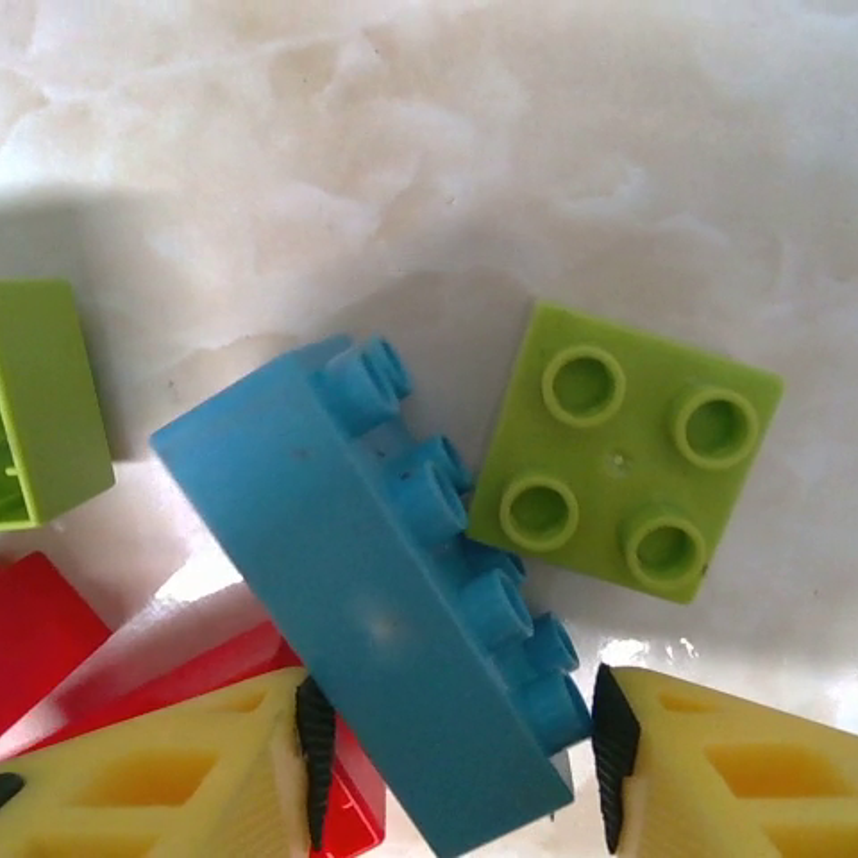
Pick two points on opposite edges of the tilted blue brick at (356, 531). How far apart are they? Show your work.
Real size ≈ 6.2 cm
Edge pixels: (256, 371), (535, 817)
Size in pixels = √((535 − 256)² + (817 − 371)²) = 526 px
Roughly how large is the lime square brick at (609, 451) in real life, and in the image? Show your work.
Real size ≈ 3.1 cm
Edge pixels: (499, 416), (739, 493)
Size in pixels = √((739 − 499)² + (493 − 416)²) = 252 px
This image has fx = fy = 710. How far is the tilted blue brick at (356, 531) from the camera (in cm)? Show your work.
Depth = focal length × real size ÷ size in pixels = 710 × 6.2 ÷ 526 = 8.4 cm
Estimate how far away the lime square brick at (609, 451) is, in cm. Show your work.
Depth = focal length × real size ÷ size in pixels = 710 × 3.1 ÷ 252 = 8.7 cm
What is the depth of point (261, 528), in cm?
7.7
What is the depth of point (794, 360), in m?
0.101
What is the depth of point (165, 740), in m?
0.071
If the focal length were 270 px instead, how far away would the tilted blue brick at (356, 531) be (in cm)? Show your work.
Depth = focal length × real size ÷ size in pixels = 270 × 6.2 ÷ 526 = 3.2 cm
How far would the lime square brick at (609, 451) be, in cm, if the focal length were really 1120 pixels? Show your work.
Depth = focal length × real size ÷ size in pixels = 1120 × 3.1 ÷ 252 = 13.8 cm
